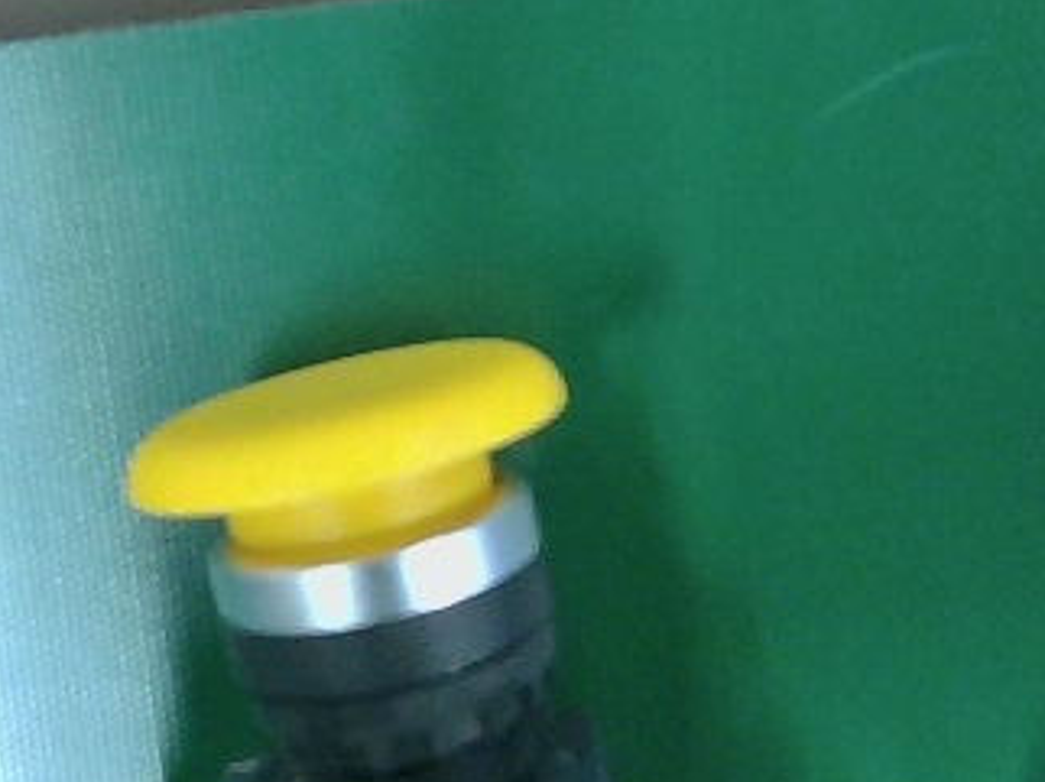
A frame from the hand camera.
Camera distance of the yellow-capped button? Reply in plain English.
It's about 0.130 m away.
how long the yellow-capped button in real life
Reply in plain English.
I'd guess 0.039 m.
